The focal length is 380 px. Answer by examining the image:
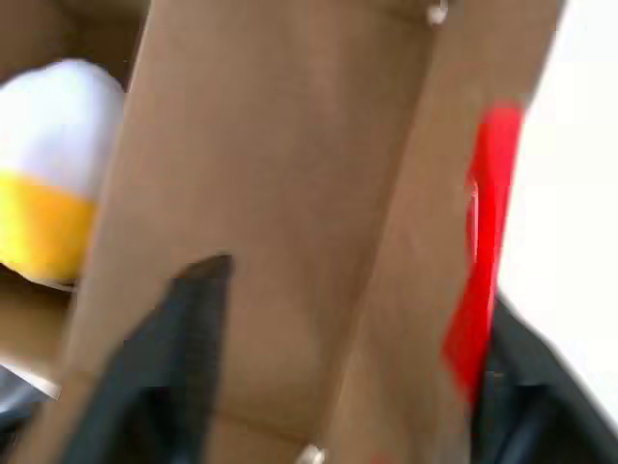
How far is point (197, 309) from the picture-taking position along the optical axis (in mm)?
73

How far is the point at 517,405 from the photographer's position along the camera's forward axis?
0.203ft

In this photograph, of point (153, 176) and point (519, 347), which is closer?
point (519, 347)

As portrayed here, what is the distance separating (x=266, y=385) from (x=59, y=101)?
13.9cm

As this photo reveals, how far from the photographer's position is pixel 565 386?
60 millimetres

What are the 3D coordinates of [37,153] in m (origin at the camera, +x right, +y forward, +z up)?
(-0.104, 0.150, 0.029)

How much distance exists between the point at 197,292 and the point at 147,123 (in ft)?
0.259

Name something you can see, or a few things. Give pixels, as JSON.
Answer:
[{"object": "red tape", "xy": [483, 262]}]

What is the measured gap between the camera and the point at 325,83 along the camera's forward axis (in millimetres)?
133

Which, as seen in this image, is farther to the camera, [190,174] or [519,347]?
[190,174]

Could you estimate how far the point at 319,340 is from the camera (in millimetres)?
119

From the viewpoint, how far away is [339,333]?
0.119m

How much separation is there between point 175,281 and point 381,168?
0.247 feet

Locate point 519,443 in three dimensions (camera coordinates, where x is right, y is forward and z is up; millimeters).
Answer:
(36, 62, -35)

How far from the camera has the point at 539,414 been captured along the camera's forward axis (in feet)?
0.200

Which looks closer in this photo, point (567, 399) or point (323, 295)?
point (567, 399)

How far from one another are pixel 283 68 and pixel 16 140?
109mm

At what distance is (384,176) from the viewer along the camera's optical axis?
0.125m
